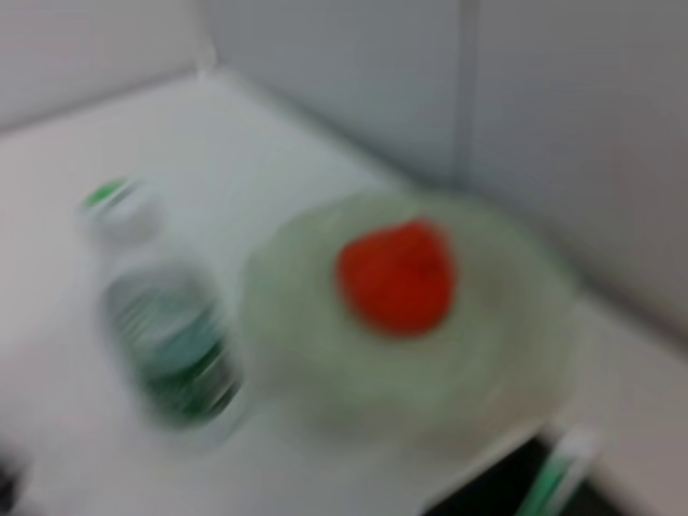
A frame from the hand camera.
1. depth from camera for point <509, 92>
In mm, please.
I'd say 498 millimeters.
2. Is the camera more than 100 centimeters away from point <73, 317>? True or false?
false
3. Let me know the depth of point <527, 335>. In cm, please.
Somewhere near 44.4 centimeters.
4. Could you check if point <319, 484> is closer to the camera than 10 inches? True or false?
false
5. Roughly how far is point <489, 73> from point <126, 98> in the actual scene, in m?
About 0.464 meters.
